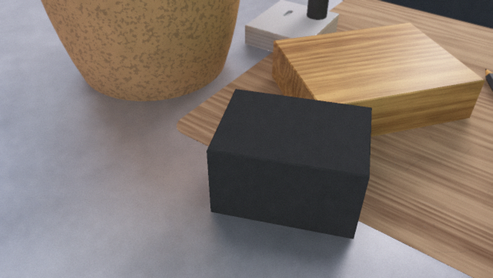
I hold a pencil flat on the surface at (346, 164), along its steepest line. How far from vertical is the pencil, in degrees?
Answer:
90°.
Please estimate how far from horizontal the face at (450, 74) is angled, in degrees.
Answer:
0°.
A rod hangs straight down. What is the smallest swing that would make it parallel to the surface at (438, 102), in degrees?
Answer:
0°.
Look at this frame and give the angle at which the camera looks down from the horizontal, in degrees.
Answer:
40°.
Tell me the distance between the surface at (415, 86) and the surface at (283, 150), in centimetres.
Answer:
14 centimeters.
